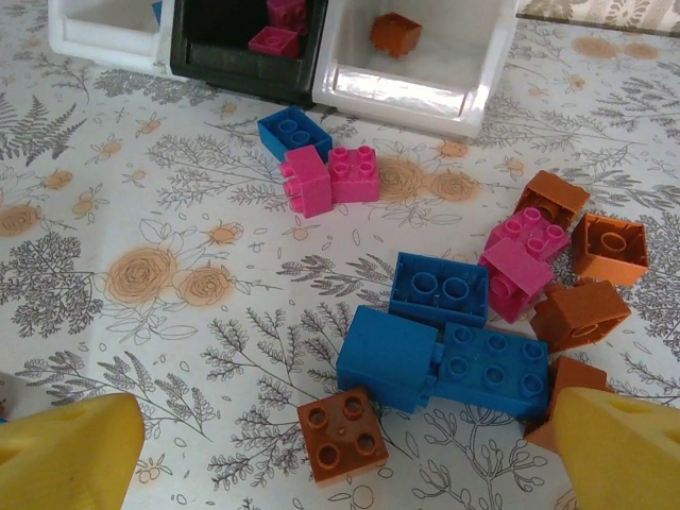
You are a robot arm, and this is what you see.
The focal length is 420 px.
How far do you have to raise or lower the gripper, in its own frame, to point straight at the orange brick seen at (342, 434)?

down: 2.7 in

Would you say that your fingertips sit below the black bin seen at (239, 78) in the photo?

yes

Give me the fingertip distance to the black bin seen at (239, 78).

11.4 in

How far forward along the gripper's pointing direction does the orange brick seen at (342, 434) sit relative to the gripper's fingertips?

2.2 in

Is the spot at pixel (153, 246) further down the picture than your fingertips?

no

